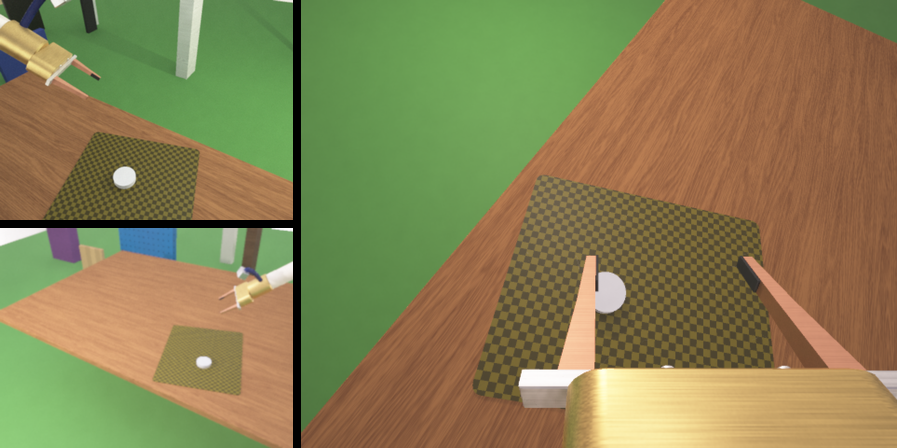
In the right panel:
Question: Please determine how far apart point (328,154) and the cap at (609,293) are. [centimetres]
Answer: The distance is about 141.7 cm.

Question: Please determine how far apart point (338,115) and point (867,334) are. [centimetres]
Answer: The distance is about 189.9 cm.

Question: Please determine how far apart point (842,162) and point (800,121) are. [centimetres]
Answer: The distance is about 13.0 cm.

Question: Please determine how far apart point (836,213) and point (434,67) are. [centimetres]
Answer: The distance is about 177.9 cm.

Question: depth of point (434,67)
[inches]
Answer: 56.8 in or so.

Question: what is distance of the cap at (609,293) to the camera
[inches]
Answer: The camera is 15.8 in from the cap at (609,293).

